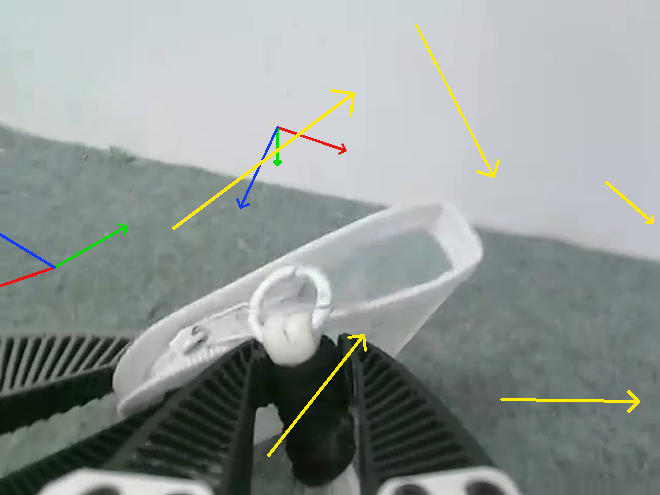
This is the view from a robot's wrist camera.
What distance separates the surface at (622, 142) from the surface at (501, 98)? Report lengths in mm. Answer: 122
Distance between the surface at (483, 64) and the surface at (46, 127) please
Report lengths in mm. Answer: 532
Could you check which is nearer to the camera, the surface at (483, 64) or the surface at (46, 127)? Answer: surface at (483, 64)
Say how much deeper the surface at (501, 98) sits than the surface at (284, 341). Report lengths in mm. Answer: 320
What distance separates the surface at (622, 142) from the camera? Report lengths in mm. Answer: 444
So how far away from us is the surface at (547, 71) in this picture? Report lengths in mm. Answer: 418
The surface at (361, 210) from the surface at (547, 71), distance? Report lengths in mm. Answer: 221
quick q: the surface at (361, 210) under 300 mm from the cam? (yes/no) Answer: no
